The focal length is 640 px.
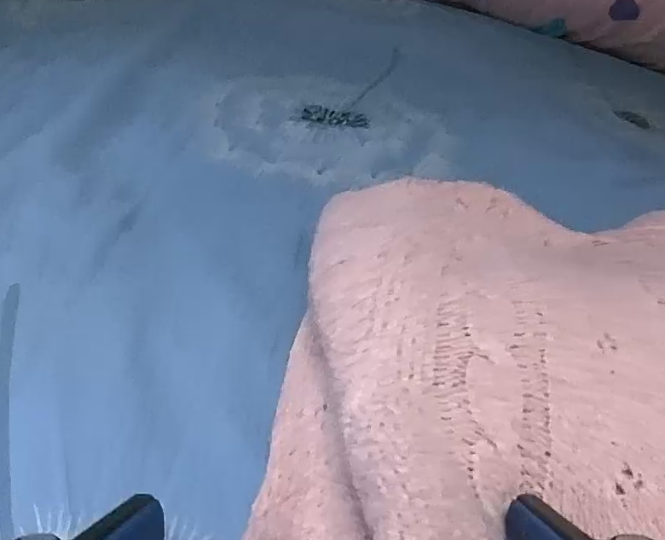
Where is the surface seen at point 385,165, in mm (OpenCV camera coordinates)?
(31, -63, 374)

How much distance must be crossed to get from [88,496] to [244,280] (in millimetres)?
122

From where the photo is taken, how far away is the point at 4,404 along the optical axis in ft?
0.658

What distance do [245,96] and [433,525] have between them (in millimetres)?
357

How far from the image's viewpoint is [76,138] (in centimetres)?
34.9

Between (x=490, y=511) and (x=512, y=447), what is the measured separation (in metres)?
0.021

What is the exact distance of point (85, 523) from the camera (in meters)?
0.169

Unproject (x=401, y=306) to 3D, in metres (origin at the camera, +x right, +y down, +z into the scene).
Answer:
(0.020, 0.010, 0.179)

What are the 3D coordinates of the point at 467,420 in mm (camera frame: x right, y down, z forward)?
(33, 36, 150)

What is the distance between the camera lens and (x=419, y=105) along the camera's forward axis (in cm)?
47.0

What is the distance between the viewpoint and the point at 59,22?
20.39 inches

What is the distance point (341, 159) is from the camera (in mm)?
370

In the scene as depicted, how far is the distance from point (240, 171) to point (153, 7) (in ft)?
1.124

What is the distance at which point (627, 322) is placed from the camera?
0.197 m

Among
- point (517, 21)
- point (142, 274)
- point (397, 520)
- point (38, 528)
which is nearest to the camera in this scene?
point (397, 520)

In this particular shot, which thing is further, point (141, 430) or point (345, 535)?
point (141, 430)

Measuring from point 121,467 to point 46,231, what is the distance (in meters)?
0.142

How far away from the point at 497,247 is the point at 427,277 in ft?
0.127

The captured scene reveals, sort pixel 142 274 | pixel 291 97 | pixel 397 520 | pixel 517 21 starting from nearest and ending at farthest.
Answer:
pixel 397 520, pixel 142 274, pixel 291 97, pixel 517 21

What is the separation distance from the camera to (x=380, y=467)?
0.450 ft

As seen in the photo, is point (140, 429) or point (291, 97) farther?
point (291, 97)

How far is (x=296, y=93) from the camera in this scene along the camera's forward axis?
0.442m

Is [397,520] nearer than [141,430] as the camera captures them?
Yes
